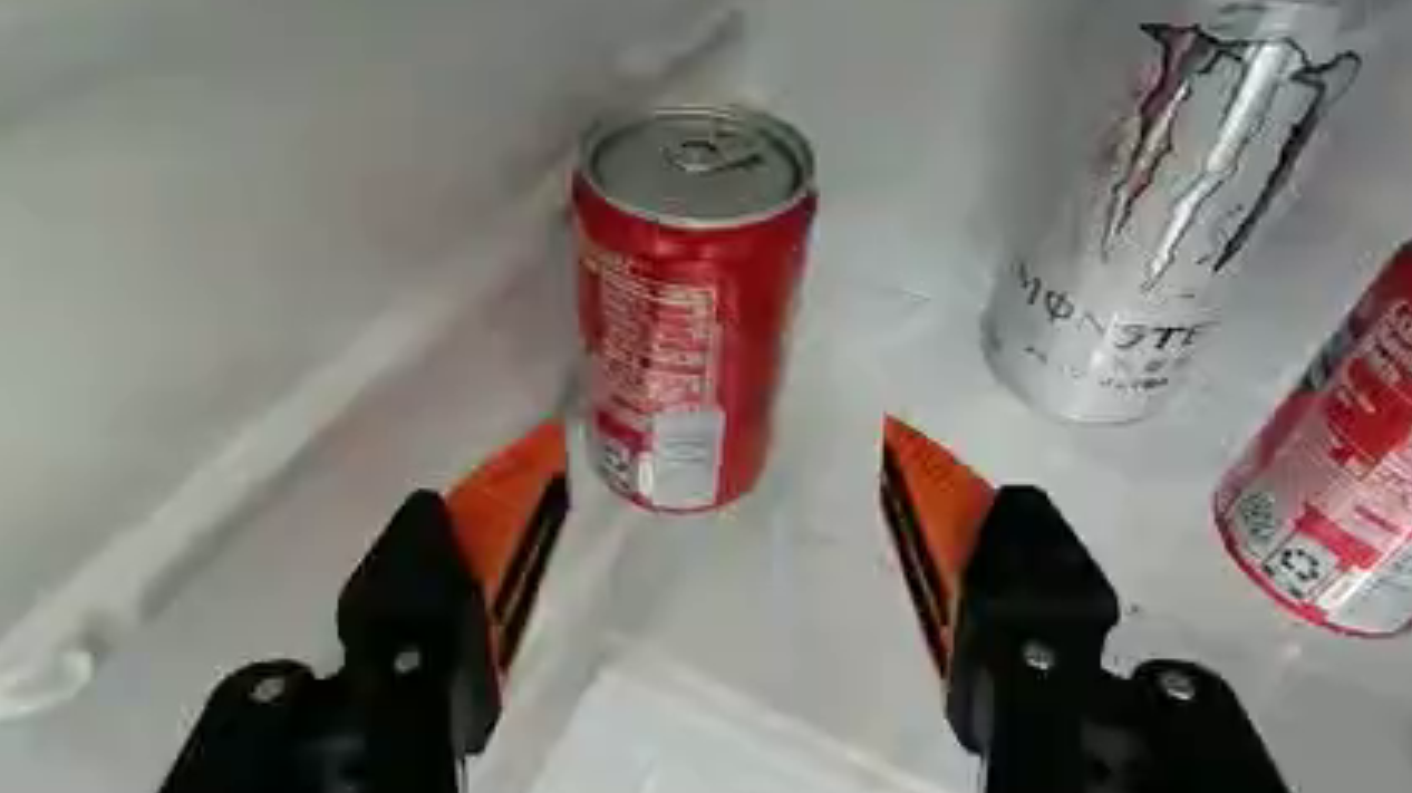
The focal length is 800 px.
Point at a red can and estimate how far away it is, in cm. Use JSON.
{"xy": [694, 316], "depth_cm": 17.7}
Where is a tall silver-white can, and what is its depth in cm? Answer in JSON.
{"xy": [1206, 162], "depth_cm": 19.5}
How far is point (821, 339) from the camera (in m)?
0.35
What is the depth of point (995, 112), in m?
0.28
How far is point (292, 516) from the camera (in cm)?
15.3
